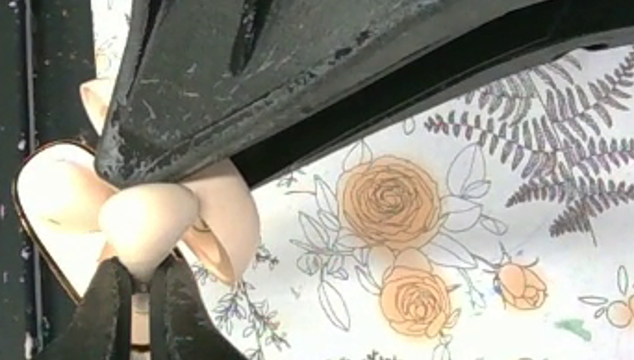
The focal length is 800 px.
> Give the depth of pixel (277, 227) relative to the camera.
32.4 cm
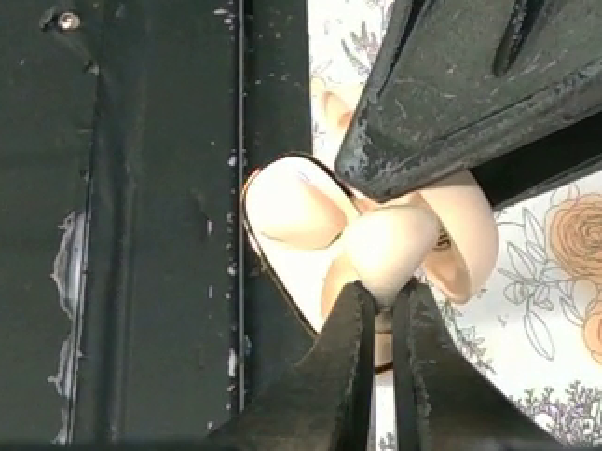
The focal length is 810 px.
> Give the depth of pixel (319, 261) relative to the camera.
15.9 cm
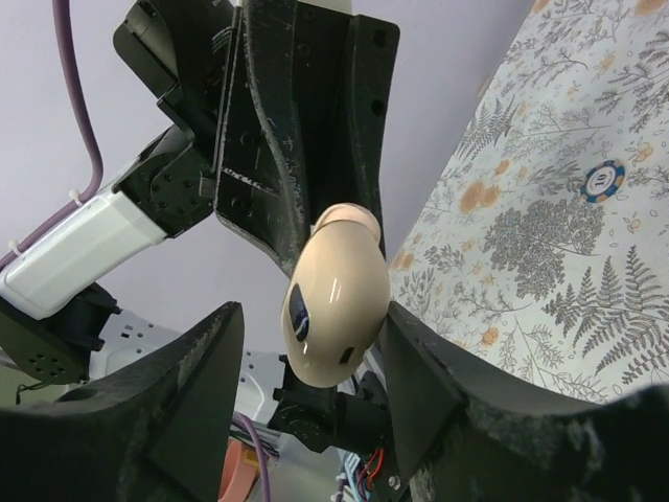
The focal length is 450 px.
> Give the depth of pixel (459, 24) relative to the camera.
73.9 cm
